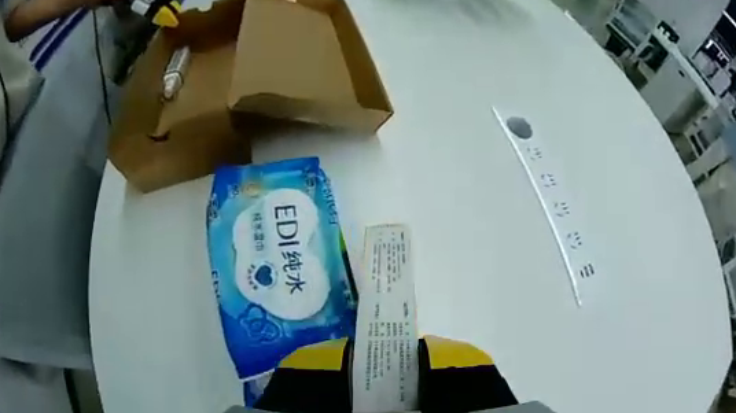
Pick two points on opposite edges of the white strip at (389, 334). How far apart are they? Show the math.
Real span ≈ 2.6 cm
Endpoints: (354, 334), (418, 334)
Span in pixels = 418 − 354 = 64 px
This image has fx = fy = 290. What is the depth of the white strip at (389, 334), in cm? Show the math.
Distance = focal length × real span / span in pixels = 290 × 2.6 / 64 = 11.8 cm
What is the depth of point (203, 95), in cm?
32.3
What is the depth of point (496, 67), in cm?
41.7
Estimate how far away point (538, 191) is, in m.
0.32
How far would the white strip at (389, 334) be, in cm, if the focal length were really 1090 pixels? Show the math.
Distance = focal length × real span / span in pixels = 1090 × 2.6 / 64 = 44.3 cm
